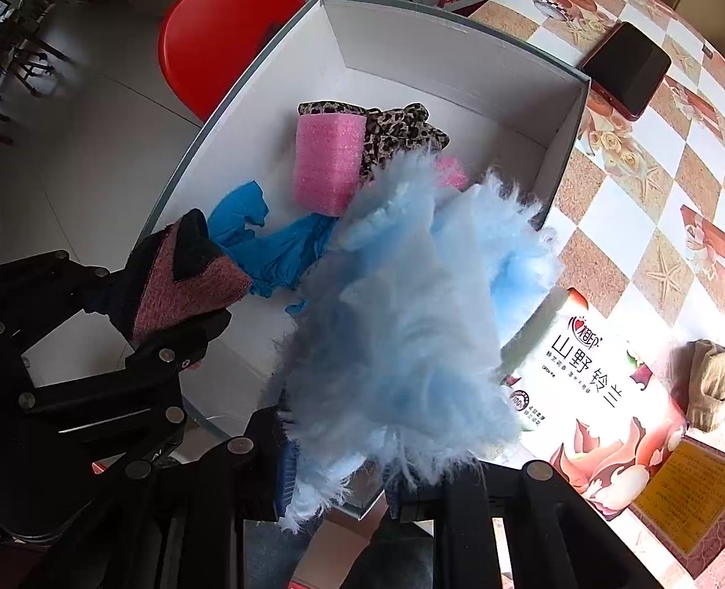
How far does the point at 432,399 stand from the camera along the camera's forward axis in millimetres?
74

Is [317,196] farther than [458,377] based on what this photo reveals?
Yes

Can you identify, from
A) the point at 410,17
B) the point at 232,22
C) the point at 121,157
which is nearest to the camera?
the point at 410,17

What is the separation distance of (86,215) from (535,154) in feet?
5.10

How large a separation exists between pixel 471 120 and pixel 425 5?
10.8cm

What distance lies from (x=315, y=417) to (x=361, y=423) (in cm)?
1.3

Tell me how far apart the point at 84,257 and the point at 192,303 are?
1.41 m

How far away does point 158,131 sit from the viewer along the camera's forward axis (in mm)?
1010

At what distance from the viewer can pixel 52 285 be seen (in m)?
0.10

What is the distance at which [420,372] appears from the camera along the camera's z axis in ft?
0.25

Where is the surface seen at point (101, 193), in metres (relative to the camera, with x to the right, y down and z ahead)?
(-1.063, -0.418, 1.051)

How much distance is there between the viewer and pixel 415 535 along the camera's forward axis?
39.4cm

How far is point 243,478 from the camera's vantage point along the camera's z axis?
0.07 m

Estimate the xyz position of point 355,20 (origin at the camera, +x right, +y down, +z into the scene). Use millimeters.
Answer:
(-2, -214, 203)

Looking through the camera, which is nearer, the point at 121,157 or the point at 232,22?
the point at 232,22

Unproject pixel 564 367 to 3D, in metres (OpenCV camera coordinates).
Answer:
(0.117, 0.042, 0.169)

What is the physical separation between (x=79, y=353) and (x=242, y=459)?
1.47 metres

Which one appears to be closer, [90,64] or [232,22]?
[232,22]

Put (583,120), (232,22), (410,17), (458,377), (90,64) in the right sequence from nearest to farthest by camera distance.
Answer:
(458,377), (410,17), (583,120), (232,22), (90,64)

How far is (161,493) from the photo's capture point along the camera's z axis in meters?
0.06

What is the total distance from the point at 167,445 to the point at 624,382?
0.24 m

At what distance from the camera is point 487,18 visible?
9.95 inches

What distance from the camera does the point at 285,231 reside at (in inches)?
9.34
